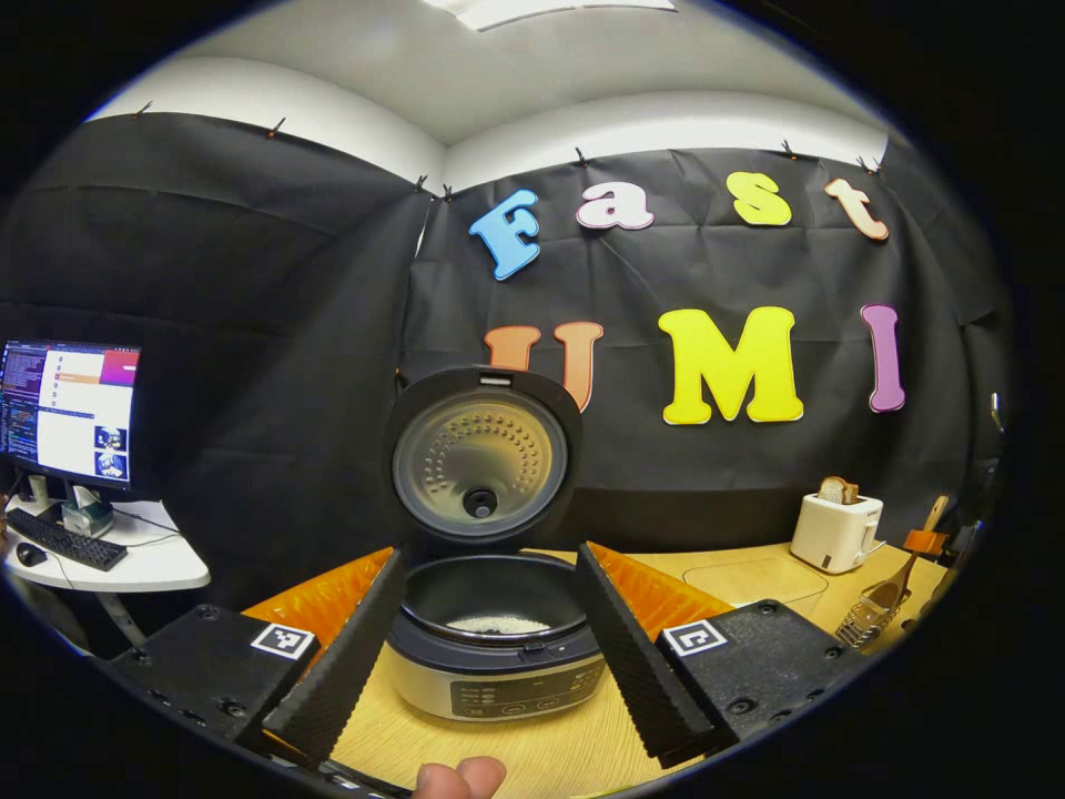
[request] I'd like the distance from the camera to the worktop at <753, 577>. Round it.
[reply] About 0.44 m.
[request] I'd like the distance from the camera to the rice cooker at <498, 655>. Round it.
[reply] About 0.17 m.
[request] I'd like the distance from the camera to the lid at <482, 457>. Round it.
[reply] About 0.36 m.
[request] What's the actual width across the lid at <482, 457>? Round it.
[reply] About 0.21 m.
